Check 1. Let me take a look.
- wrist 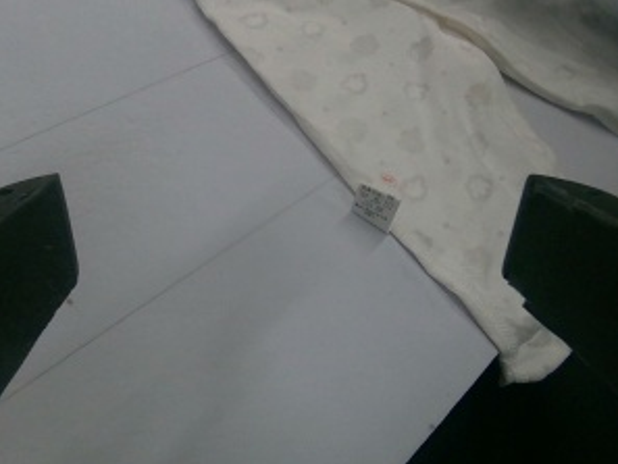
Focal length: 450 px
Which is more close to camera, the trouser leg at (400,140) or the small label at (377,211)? The small label.
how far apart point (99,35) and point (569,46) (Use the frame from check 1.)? 306mm.
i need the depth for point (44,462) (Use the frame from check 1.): 134mm.
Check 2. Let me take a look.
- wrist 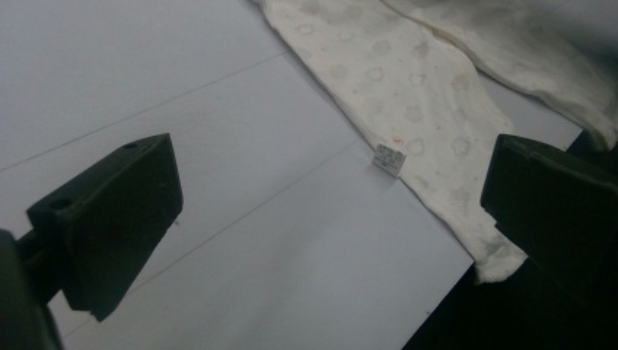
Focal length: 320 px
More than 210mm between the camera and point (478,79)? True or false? True.
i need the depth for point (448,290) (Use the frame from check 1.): 213mm.
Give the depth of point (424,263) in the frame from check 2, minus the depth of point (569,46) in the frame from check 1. -141mm.
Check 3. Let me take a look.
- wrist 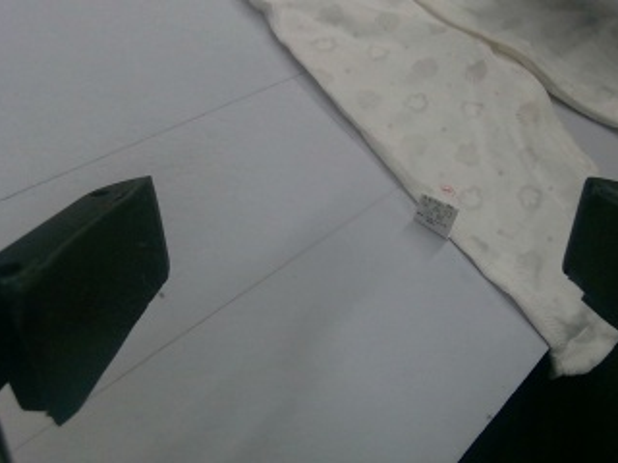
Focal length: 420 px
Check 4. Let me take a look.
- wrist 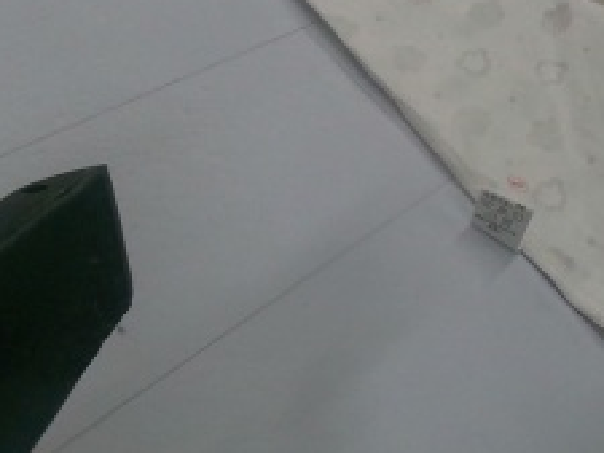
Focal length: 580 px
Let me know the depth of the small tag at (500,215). 197mm.
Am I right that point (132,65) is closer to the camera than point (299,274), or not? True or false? False.
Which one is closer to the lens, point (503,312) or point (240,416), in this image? Point (240,416).
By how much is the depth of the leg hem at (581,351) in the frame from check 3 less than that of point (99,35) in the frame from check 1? 33mm.
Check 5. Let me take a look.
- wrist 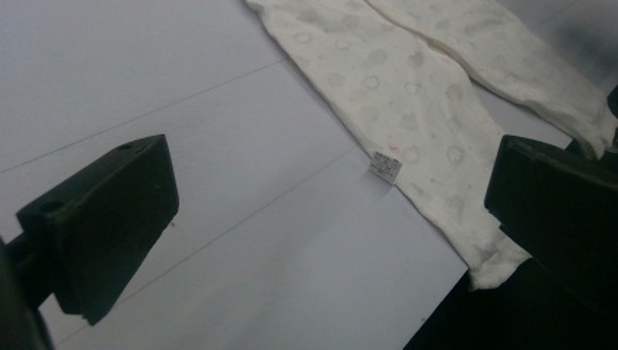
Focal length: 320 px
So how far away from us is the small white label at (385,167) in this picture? 206mm.
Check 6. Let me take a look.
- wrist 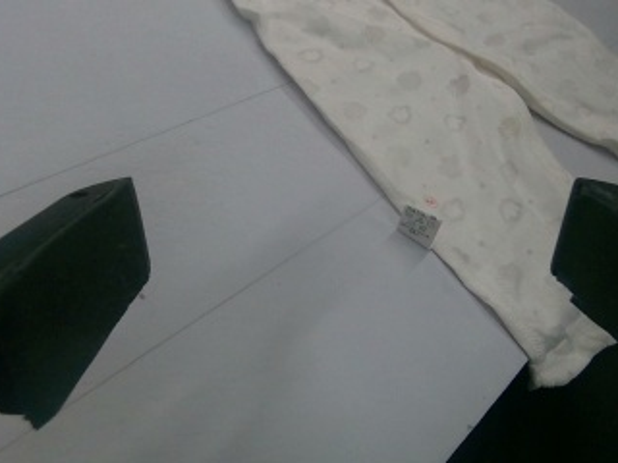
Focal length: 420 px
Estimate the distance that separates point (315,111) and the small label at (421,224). 95mm.
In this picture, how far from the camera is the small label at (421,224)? 205mm.
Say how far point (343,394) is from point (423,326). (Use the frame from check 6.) 51mm.
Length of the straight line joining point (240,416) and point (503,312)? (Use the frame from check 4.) 94mm.
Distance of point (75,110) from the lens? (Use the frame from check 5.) 188mm.
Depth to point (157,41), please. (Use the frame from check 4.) 235mm.
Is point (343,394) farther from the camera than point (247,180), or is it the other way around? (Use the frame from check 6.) Point (247,180).
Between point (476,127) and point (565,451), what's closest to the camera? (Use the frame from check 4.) Point (565,451).
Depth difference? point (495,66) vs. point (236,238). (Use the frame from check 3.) 77mm.
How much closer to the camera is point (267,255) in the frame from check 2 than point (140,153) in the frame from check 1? 27mm.
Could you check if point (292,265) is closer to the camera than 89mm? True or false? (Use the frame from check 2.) False.
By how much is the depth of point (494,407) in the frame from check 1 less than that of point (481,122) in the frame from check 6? 72mm.
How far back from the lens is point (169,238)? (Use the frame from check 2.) 164mm.
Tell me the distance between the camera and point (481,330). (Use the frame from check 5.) 182mm.
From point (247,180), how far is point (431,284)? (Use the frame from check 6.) 105mm.
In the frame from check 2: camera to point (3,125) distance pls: 173mm.
